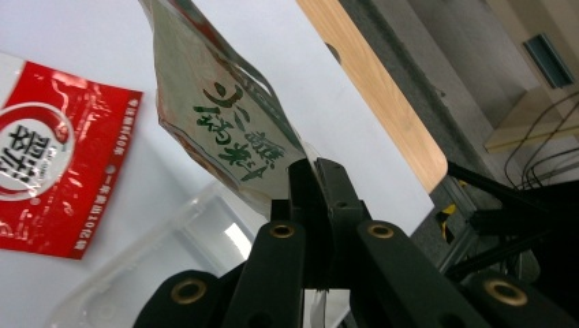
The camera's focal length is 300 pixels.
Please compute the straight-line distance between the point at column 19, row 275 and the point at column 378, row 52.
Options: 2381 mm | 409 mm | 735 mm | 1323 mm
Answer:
1323 mm
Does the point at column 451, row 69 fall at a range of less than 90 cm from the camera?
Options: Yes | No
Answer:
No
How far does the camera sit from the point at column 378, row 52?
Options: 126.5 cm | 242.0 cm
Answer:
126.5 cm
